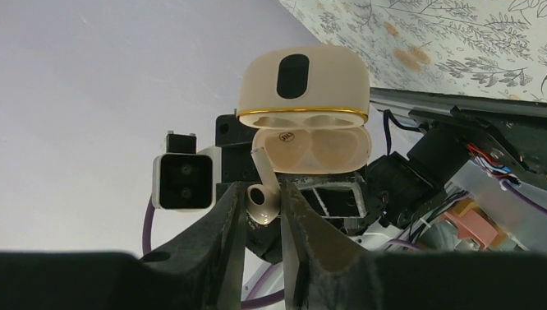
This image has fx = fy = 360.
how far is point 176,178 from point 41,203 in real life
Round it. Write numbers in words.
sixty-eight centimetres
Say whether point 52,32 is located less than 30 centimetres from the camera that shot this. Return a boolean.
false
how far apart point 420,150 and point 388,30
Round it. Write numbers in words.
seventeen centimetres
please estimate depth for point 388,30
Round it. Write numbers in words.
thirty-seven centimetres
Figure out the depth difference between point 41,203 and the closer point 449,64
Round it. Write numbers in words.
forty-four centimetres
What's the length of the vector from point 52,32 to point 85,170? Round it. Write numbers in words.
twenty-nine centimetres
